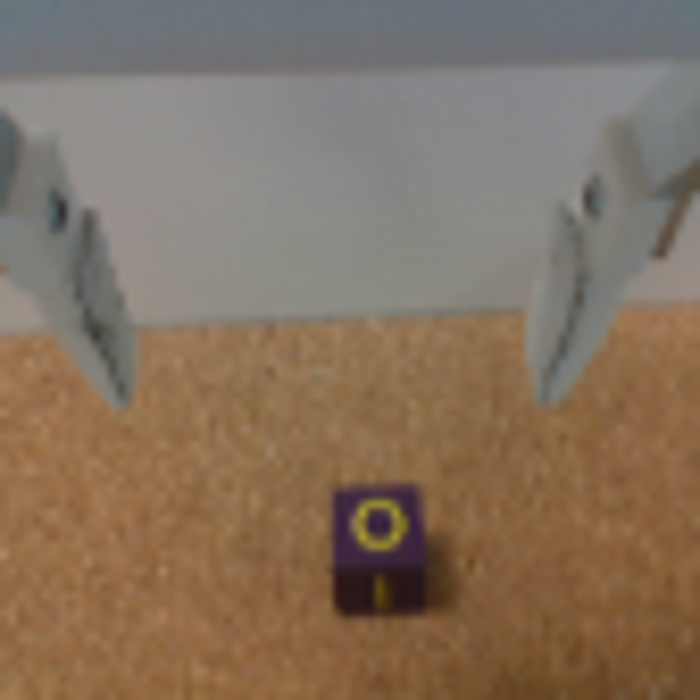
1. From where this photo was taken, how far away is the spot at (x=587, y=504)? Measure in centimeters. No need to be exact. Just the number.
37
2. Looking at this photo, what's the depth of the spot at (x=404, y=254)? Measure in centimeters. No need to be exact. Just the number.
43
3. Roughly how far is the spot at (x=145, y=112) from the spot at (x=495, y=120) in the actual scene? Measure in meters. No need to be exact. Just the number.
0.15
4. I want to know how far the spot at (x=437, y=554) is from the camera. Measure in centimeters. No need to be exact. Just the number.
35
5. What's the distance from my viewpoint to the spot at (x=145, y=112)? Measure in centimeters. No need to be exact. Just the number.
38
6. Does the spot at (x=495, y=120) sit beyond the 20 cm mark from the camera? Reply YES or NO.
YES
